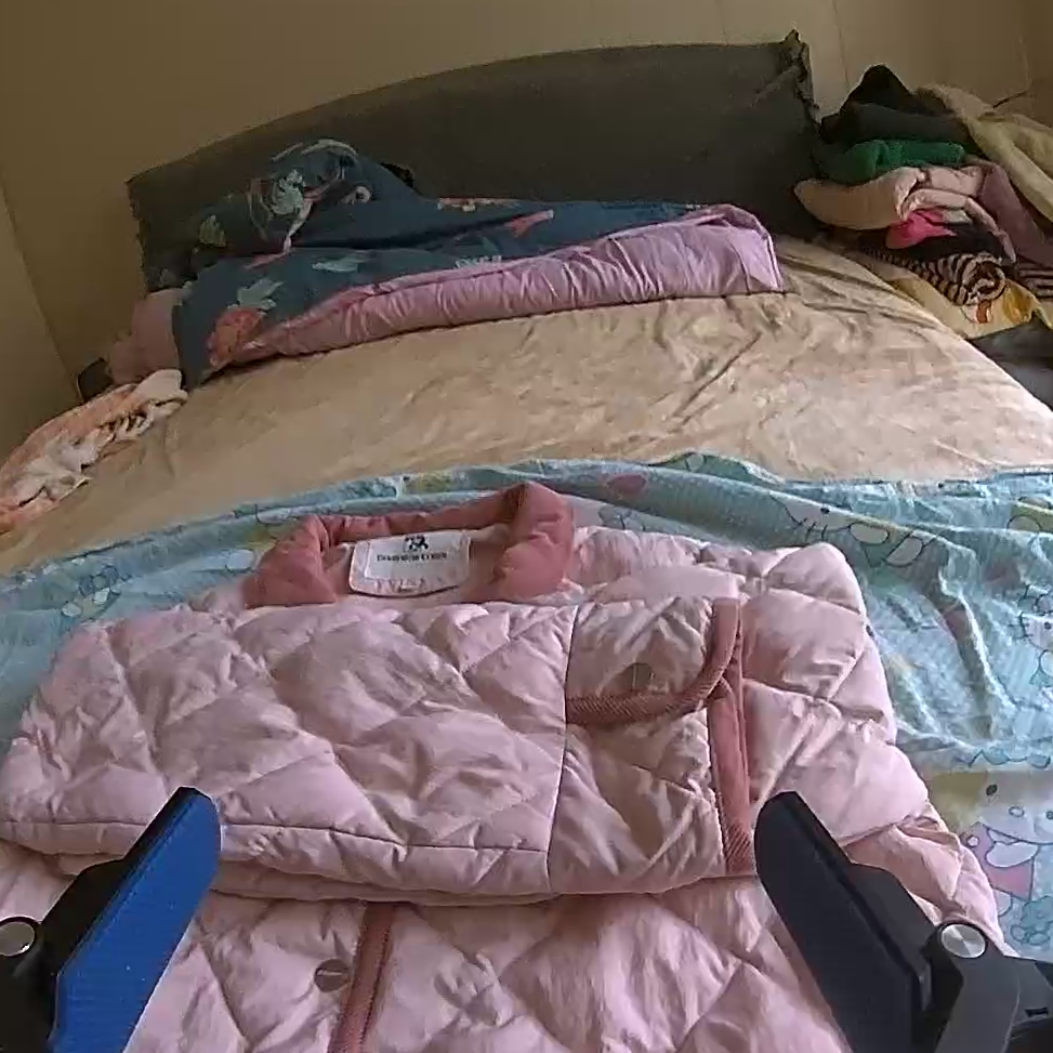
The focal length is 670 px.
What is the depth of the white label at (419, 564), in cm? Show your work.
Real size ≈ 9.0 cm
Opposite edges: (347, 573), (471, 559)
Apparent size = √((471 − 347)² + (573 − 559)²) = 125 px
Depth = focal length × real size / apparent size = 670 × 9.0 / 125 = 48.2 cm
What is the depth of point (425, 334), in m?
1.105
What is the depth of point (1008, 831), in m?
0.232
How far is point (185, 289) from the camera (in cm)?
128.0
